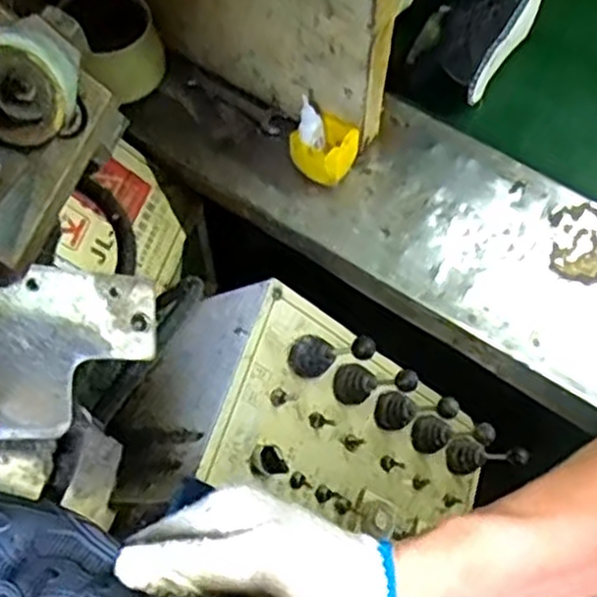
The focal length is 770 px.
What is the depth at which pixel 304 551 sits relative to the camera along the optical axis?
1.101 feet

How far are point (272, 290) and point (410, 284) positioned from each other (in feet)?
0.637

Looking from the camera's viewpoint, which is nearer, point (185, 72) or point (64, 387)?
point (64, 387)

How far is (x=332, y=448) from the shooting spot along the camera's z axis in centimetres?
72.6

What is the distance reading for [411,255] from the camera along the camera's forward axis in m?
0.857

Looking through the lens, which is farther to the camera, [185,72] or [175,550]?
[185,72]

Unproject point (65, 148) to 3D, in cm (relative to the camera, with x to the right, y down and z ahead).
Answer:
(-10.3, -6.6, 35.0)

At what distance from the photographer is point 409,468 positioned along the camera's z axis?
0.783 metres

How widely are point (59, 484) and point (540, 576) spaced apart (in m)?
0.242

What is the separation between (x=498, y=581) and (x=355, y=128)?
617 millimetres

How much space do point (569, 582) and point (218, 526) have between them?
6.47 inches

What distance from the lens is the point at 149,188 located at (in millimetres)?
928

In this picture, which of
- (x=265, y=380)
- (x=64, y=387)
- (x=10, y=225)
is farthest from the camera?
(x=265, y=380)

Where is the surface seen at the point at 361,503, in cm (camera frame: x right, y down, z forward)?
(6.0, 19.5, 72.5)

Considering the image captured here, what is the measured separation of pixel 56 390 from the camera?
38.2 centimetres

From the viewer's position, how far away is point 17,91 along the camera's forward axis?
29.7 centimetres

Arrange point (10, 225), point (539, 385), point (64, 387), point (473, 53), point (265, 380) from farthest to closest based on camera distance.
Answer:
1. point (473, 53)
2. point (539, 385)
3. point (265, 380)
4. point (64, 387)
5. point (10, 225)

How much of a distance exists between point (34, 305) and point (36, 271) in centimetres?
1.7

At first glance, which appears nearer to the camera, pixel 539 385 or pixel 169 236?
pixel 539 385

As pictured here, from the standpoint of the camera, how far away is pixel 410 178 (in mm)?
903

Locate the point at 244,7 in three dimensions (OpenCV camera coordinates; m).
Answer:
(-0.057, -0.309, 0.831)

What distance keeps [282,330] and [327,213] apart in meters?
0.210

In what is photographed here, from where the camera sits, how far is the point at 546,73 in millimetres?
1053
